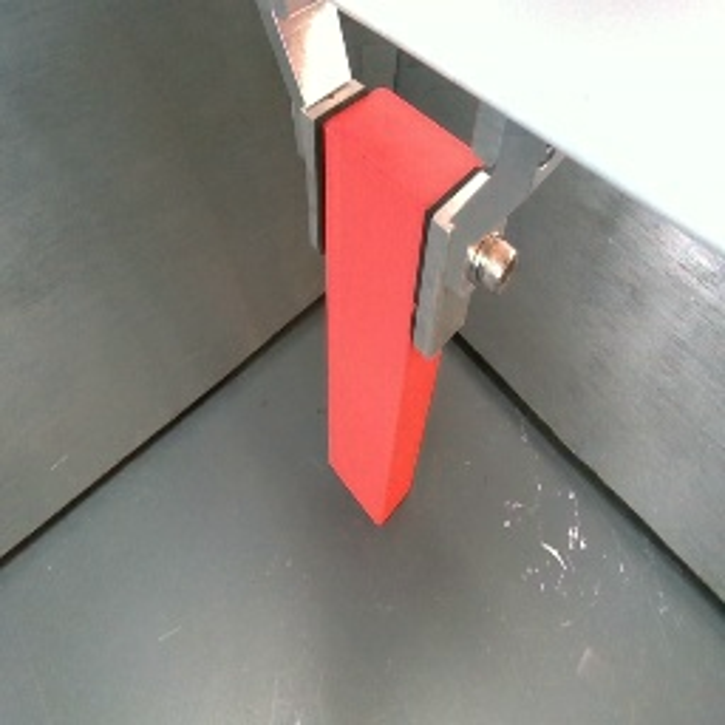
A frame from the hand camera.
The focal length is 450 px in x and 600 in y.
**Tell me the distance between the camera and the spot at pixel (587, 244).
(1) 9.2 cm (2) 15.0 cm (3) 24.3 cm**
(3)

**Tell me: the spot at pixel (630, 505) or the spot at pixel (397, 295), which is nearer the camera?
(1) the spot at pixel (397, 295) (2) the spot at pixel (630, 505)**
(1)

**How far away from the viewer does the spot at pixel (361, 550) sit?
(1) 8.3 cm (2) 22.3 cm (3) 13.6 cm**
(2)

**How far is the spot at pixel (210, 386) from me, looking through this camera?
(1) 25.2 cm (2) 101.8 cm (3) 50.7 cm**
(1)

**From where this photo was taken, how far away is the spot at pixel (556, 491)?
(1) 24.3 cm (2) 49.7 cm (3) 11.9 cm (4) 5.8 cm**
(1)

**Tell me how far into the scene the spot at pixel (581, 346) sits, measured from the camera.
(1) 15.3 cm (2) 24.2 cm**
(2)

